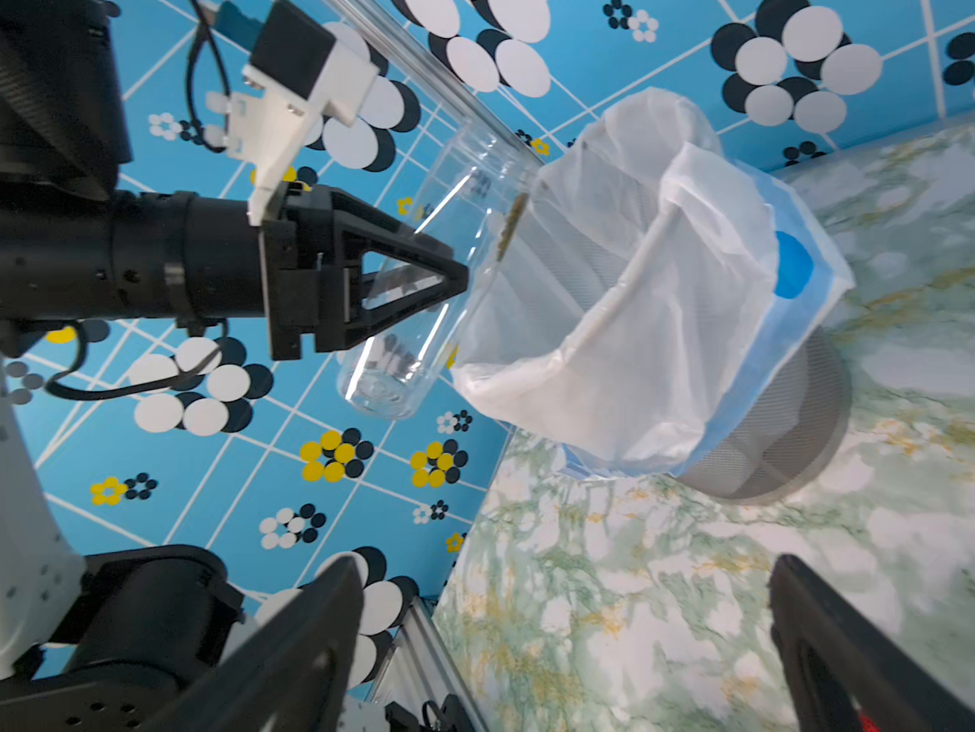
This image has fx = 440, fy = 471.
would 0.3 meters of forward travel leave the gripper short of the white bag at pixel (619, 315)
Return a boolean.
False

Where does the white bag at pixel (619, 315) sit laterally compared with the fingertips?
Right by 3.1 centimeters.

